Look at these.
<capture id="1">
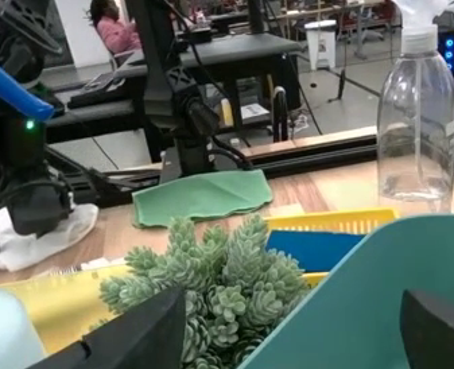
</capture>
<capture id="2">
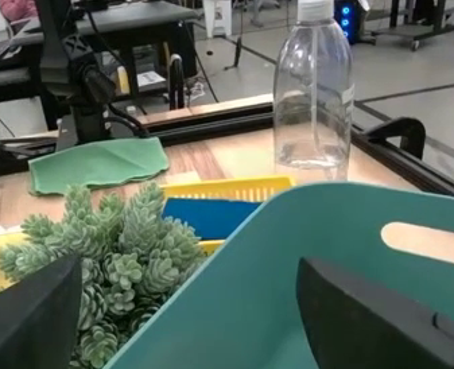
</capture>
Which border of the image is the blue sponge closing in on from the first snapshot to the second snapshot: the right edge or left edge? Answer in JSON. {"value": "left edge"}
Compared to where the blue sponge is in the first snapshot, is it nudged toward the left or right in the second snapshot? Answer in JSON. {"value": "left"}
